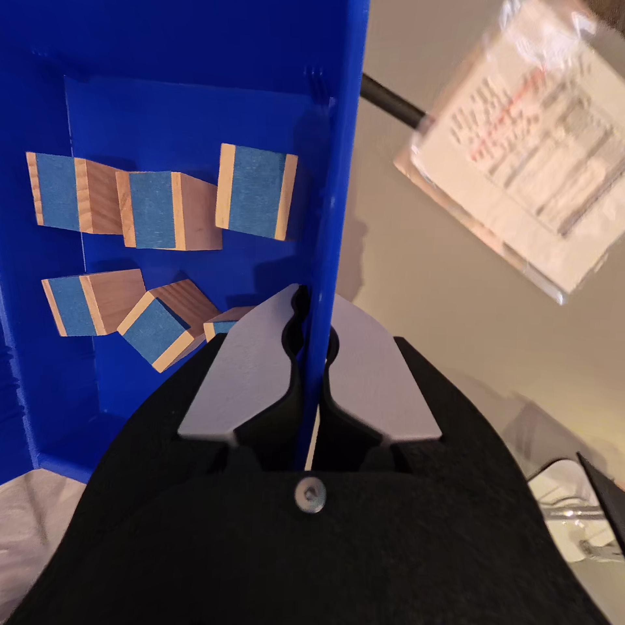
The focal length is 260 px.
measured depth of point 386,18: 297 millimeters
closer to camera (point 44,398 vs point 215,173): Point 215,173
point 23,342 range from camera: 175 millimeters
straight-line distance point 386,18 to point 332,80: 289 millimeters
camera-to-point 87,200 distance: 144 millimeters
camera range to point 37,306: 177 millimeters
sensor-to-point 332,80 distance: 126 millimeters
